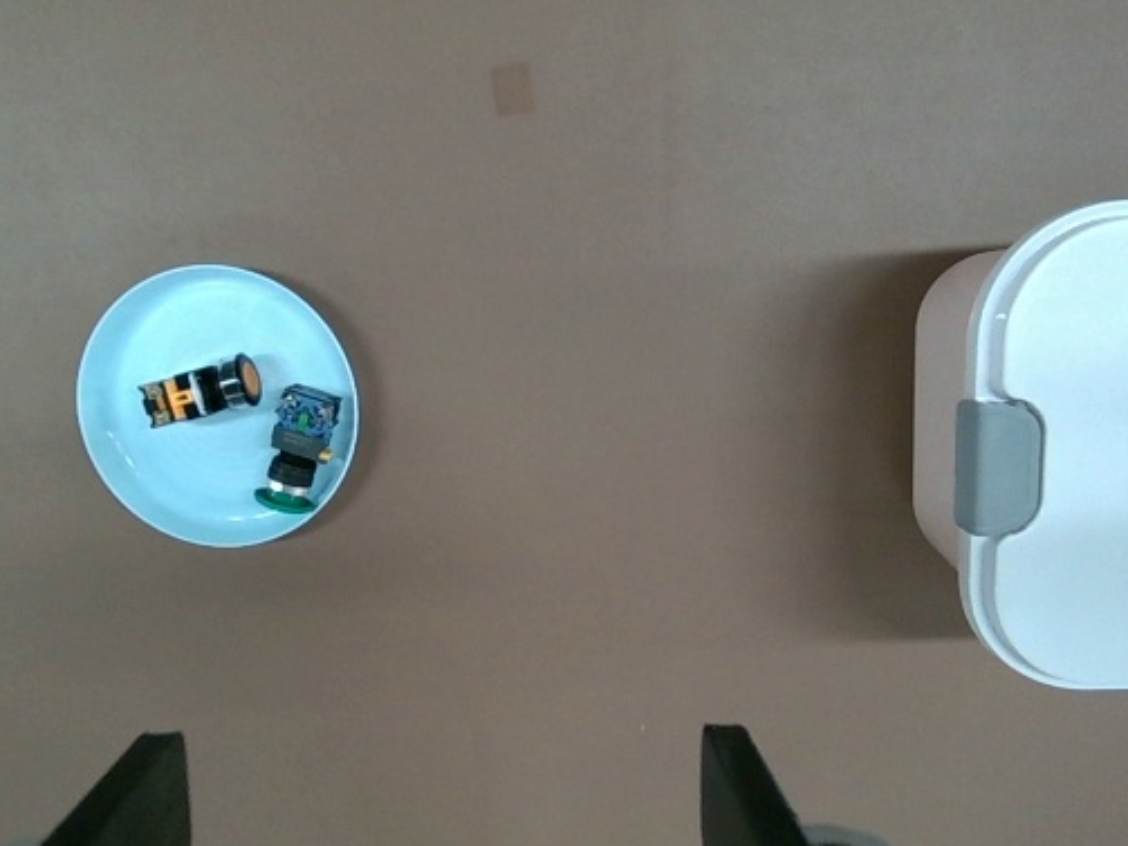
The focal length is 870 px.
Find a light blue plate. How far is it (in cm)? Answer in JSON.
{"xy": [187, 474], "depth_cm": 58.6}
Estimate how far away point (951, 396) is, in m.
0.440
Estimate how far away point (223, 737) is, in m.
0.622
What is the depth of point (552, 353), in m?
0.560
